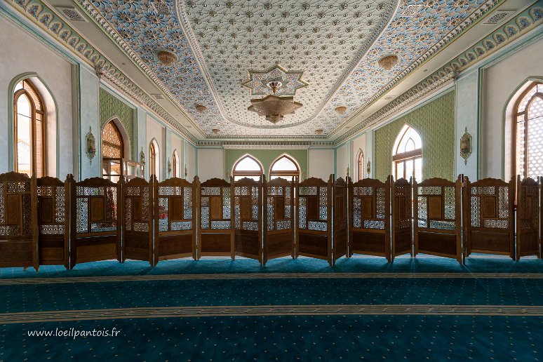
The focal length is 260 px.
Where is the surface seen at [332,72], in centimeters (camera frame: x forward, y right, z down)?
(654, 151, -270)

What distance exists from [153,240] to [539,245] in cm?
573

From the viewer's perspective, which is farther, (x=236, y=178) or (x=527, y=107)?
(x=236, y=178)

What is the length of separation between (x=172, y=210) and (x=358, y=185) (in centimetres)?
279

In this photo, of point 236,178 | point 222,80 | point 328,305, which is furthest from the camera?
point 236,178

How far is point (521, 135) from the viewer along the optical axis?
4746 mm

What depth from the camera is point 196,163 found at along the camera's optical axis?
46.9 feet

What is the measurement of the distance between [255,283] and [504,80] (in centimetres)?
569

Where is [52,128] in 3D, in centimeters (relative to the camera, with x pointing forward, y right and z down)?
(466, -388, -94)

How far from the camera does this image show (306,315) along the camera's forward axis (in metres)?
2.30

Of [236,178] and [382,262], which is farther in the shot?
[236,178]

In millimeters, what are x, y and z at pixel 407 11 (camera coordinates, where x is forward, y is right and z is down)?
(4309, 2229, -2782)

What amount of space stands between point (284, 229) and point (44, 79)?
4.68m

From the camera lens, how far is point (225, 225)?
3982 mm

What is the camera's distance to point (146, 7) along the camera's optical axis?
4156 mm

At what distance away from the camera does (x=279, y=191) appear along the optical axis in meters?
3.92

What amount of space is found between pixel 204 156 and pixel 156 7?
10562 millimetres

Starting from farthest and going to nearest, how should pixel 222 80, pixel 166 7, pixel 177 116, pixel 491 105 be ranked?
pixel 177 116
pixel 222 80
pixel 491 105
pixel 166 7

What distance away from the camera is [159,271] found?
11.4 feet

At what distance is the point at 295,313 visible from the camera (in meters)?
2.32

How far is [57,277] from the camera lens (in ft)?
10.7

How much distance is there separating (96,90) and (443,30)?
6.95m

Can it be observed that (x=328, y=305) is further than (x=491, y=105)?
No
